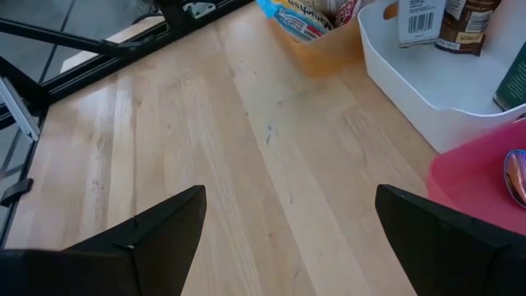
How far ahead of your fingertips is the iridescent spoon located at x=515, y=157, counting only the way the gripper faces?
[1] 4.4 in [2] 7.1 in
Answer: [1] 4.4 in
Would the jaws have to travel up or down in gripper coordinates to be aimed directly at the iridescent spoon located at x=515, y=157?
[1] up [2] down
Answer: [2] down
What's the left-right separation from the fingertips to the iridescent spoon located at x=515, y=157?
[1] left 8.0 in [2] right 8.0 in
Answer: [2] right 8.0 in
